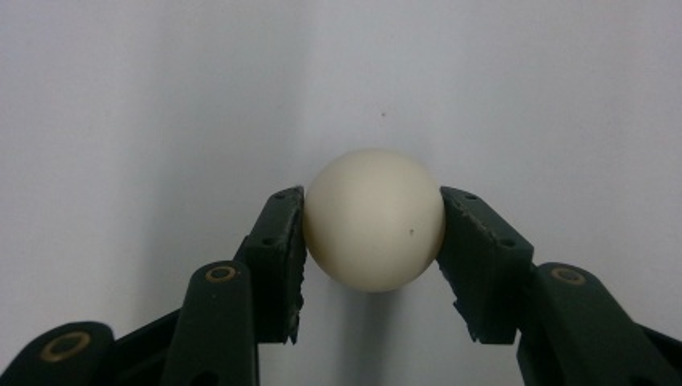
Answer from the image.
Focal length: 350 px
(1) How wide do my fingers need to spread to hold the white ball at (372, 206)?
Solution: around 33 mm
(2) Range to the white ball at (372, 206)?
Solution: around 73 mm
